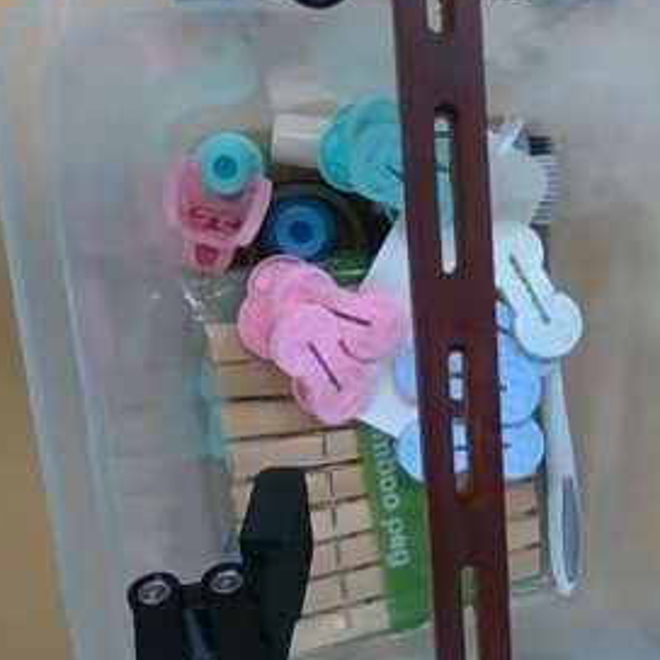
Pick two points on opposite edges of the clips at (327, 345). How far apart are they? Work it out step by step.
Actual size ≈ 5.2 cm
Edges: (243, 303), (374, 369)
Size in pixels = √((374 - 243)² + (369 - 303)²) = 147 px
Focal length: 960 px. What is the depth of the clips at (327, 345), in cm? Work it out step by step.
Depth = focal length × actual size / size in pixels = 960 × 5.2 / 147 = 34.0 cm
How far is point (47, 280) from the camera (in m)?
0.22
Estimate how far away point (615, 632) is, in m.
0.42
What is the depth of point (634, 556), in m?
0.42
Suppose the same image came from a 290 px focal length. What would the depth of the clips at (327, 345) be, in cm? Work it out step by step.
Depth = focal length × actual size / size in pixels = 290 × 5.2 / 147 = 10.3 cm
